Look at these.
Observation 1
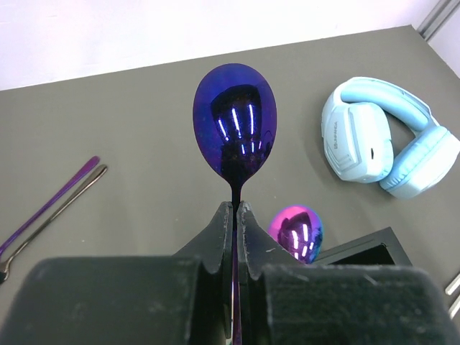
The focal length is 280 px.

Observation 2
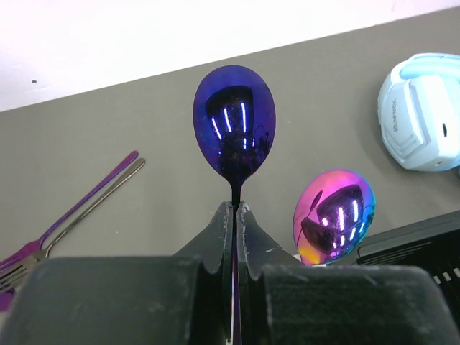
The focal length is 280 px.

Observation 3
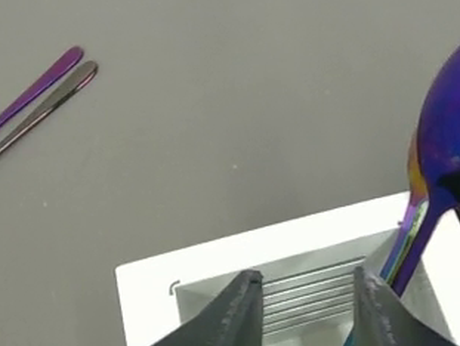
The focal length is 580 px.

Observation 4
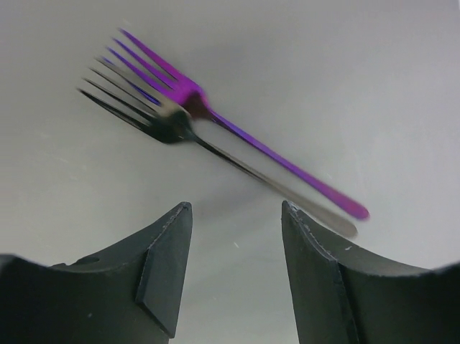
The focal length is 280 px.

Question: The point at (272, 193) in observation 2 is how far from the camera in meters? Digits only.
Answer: 0.337

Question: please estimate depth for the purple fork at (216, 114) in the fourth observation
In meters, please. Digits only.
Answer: 0.172

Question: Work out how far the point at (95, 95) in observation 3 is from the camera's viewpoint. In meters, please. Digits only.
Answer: 0.382

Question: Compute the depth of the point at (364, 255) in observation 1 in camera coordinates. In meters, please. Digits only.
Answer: 0.236

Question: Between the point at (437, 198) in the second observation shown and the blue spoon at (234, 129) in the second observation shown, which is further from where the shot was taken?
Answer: point at (437, 198) in the second observation shown

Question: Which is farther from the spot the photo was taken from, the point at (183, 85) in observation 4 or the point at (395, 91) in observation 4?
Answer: point at (395, 91) in observation 4

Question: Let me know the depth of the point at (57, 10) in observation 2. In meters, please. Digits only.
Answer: 0.353

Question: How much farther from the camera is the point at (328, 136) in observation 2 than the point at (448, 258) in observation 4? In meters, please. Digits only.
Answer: 0.104

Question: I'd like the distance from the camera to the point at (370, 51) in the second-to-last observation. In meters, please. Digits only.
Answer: 0.371

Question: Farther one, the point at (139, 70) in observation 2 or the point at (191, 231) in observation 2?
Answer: point at (139, 70) in observation 2

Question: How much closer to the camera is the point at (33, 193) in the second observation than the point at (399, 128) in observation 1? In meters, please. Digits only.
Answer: 0.115

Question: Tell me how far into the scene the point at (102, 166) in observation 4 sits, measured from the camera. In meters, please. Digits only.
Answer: 0.154

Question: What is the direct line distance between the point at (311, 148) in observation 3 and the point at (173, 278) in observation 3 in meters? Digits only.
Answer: 0.184

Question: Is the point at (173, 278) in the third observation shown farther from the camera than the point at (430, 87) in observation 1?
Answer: No

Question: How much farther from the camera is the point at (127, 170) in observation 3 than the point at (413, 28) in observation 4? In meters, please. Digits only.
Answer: 0.131

